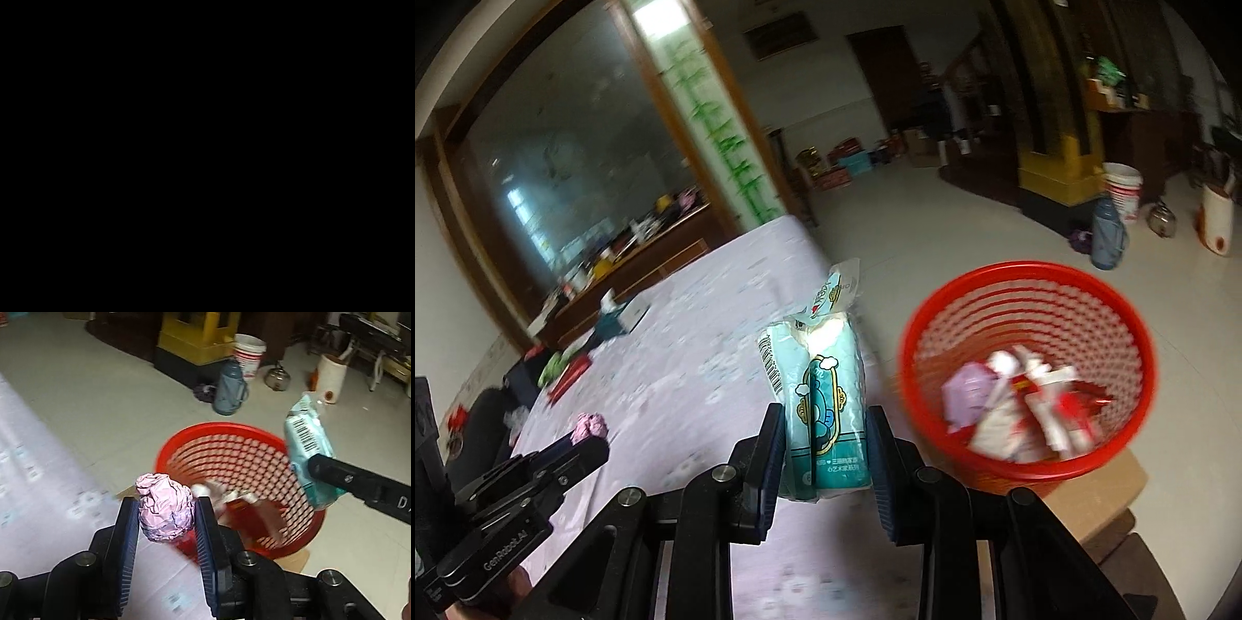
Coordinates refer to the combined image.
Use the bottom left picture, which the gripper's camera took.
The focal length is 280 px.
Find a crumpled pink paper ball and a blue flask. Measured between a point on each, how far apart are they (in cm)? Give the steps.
Crumpled pink paper ball: pixel (164, 513), depth ≈ 11.3 cm
Blue flask: pixel (230, 388), depth ≈ 175.9 cm
Gap in the image plane ≈ 52.3 cm
Depth gap = 175.9 − 11.3 = 164.6 cm
Total distance = √(gap in the image plane² + depth gap²) = √(52.3² + 164.6²) = 172.7 cm
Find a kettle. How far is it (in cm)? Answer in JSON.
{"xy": [277, 377], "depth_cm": 227.4}
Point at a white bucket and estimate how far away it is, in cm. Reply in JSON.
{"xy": [250, 356], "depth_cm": 221.9}
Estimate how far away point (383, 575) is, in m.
0.959
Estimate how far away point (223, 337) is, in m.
2.062
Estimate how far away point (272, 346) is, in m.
2.525
